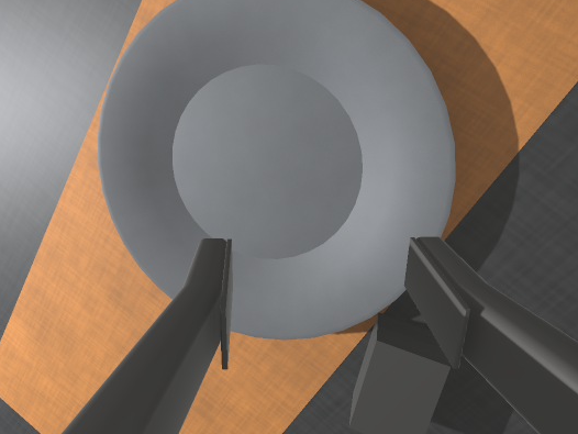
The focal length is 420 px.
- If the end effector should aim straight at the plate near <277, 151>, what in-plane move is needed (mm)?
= left: 7, then up: 6
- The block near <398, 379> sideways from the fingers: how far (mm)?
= right: 57
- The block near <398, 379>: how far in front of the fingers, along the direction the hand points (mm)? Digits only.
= 52
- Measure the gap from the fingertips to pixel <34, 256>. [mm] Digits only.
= 279
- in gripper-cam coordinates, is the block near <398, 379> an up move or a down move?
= down
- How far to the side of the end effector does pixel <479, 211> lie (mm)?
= right: 100
